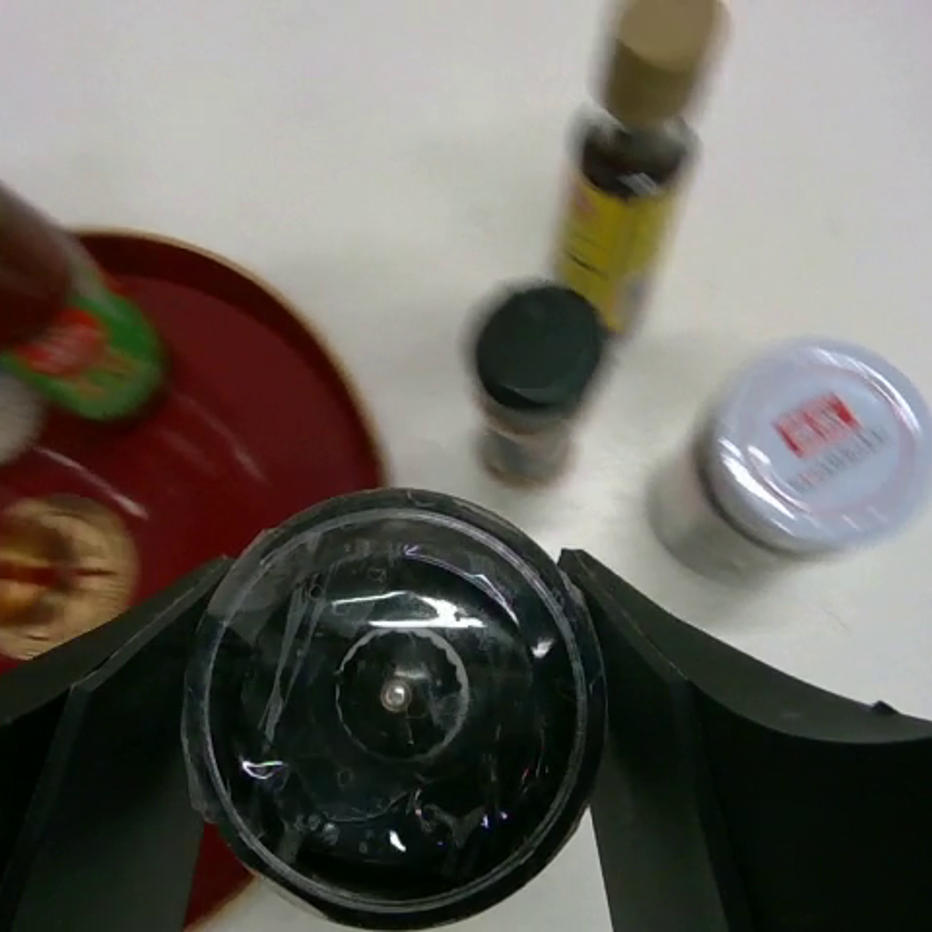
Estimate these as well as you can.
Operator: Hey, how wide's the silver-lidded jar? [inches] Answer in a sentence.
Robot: The silver-lidded jar is approximately 2.4 in in width.
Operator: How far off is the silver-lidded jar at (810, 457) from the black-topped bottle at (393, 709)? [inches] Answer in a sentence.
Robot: Taking depth into account, the black-topped bottle at (393, 709) and the silver-lidded jar are 6.2 in apart.
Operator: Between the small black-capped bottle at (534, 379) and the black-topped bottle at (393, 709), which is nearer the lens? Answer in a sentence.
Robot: For the black-topped bottle at (393, 709) versus the small black-capped bottle at (534, 379), closer to the camera is the black-topped bottle.
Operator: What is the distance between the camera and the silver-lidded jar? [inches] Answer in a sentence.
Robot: The depth of the silver-lidded jar is 8.3 in.
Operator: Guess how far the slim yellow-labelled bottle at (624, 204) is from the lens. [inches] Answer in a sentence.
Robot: The image puts the slim yellow-labelled bottle at (624, 204) at a depth of 9.2 in.
